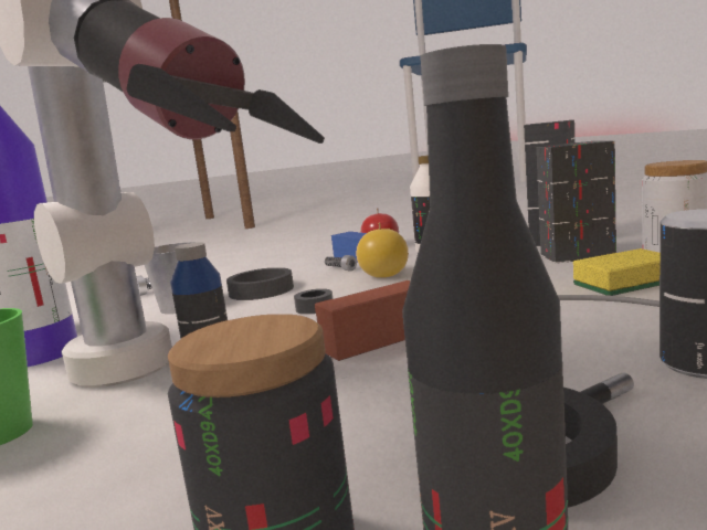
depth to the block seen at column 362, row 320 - 56 centimeters
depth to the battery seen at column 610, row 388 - 41 centimeters
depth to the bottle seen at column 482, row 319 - 19 centimeters
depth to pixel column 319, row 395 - 27 centimeters
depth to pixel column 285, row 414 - 25 centimeters
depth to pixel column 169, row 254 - 77 centimeters
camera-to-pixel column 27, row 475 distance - 42 centimeters
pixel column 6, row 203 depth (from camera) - 62 centimeters
